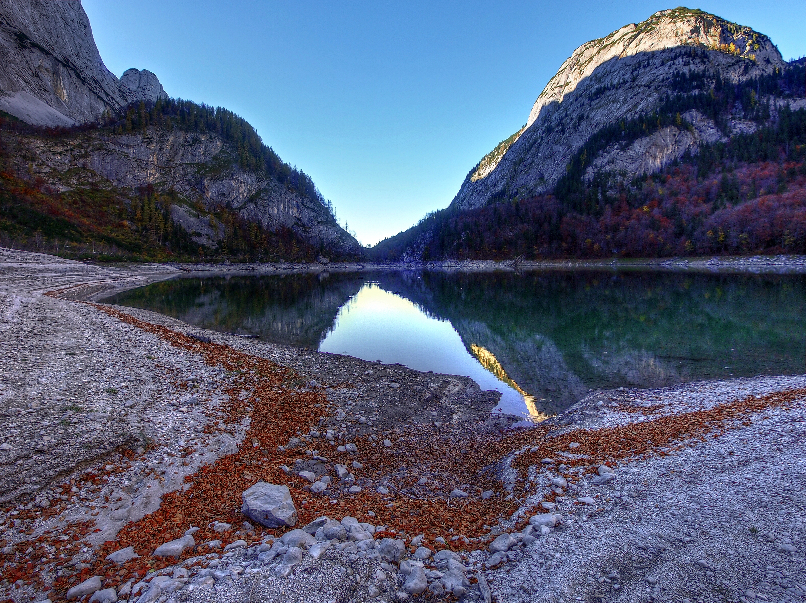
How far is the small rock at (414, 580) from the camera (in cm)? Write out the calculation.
Edge pixels: (421, 567), (407, 593)
True span ≈ 32.2 cm
Span in pixels = √((421 − 407)² + (593 − 567)²) = 30 px
Focal length ≈ 340 px
Depth = focal length × true span ÷ span in pixels = 340 × 32.2 ÷ 30 = 364.9 cm
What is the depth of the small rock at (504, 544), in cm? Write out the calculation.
Edge pixels: (491, 552), (512, 536)
True span ≈ 35.4 cm
Span in pixels = √((512 − 491)² + (552 − 536)²) = 26 px
Depth = focal length × true span ÷ span in pixels = 340 × 35.4 ÷ 26 = 462.9 cm
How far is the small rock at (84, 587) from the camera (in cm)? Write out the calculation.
Edge pixels: (66, 597), (101, 580)
True span ≈ 39.4 cm
Span in pixels = √((101 − 66)² + (597 − 580)²) = 39 px
Depth = focal length × true span ÷ span in pixels = 340 × 39.4 ÷ 39 = 343.5 cm
